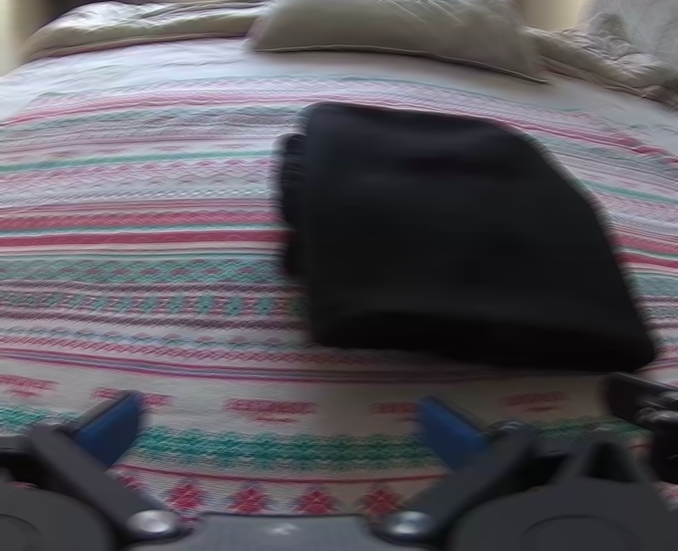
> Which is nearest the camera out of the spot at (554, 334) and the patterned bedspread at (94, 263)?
the spot at (554, 334)
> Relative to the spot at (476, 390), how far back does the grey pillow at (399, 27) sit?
58.9 cm
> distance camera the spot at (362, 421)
18.7 cm
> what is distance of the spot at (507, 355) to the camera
20.9 cm
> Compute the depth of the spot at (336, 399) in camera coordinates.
19.5 cm
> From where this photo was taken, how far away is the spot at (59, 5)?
153.5 cm
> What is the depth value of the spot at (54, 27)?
91.5 cm
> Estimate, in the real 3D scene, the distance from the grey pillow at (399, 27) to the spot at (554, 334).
81.5 cm
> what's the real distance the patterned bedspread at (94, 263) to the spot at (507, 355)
26.2 cm
